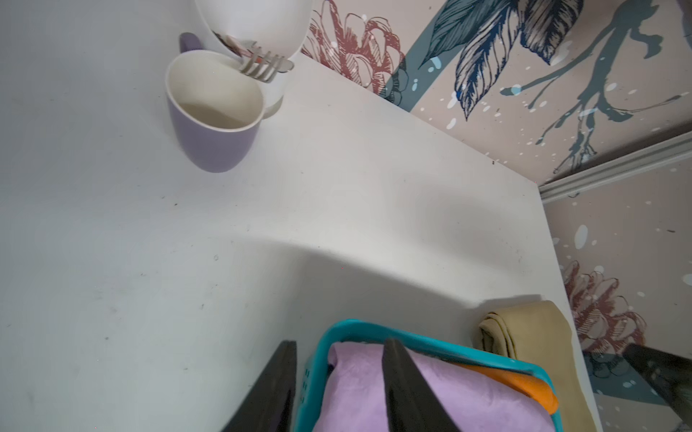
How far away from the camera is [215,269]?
0.265 m

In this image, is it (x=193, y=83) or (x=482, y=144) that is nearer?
(x=193, y=83)

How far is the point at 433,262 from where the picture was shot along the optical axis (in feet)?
1.412

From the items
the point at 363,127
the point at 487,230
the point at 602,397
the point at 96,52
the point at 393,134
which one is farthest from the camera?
the point at 602,397

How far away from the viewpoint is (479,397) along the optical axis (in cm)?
20.8

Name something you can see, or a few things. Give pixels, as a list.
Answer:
- purple mug [214,123]

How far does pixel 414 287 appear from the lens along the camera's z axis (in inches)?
15.39

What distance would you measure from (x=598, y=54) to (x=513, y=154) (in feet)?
0.849

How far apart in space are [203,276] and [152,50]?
27.5 centimetres

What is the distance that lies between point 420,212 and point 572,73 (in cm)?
39.9

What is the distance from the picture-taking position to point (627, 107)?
536 mm

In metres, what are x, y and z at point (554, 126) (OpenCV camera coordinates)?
(0.520, -0.194, 0.592)

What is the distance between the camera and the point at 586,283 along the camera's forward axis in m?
0.656

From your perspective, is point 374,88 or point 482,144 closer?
point 374,88

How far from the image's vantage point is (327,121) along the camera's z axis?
16.23 inches

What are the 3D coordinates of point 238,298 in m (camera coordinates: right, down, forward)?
(-0.115, 0.090, 0.266)

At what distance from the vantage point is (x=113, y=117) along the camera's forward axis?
0.263m

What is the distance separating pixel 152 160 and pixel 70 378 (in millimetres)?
194
